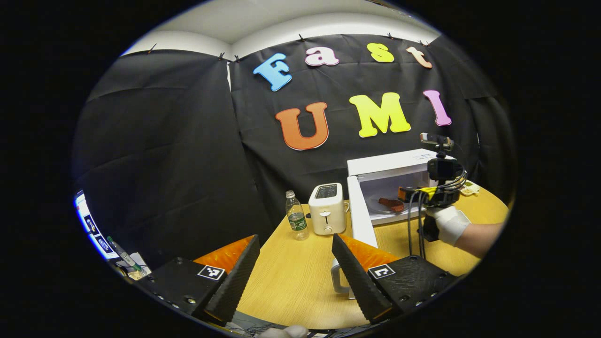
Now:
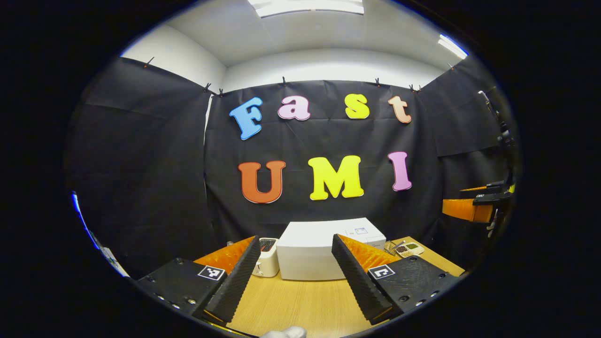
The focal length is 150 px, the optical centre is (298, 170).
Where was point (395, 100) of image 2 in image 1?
[412, 49]
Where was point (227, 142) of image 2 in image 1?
[258, 96]
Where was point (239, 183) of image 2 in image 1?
[280, 133]
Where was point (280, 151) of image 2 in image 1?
[318, 94]
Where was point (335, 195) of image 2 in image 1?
[384, 130]
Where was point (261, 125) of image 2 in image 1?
[291, 74]
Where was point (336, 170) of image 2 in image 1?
[379, 105]
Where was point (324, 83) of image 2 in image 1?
[342, 36]
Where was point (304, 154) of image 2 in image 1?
[343, 93]
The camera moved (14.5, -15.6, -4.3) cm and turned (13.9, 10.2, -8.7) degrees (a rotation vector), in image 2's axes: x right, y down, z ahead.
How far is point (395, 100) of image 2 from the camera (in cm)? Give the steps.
Match in image 1: (412, 49)
Lens distortion: too large to triangulate
Depth by eye ≈ 90.0 cm
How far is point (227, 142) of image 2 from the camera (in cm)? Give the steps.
Match in image 1: (258, 96)
Lens distortion: too large to triangulate
Depth by eye ≈ 93.3 cm
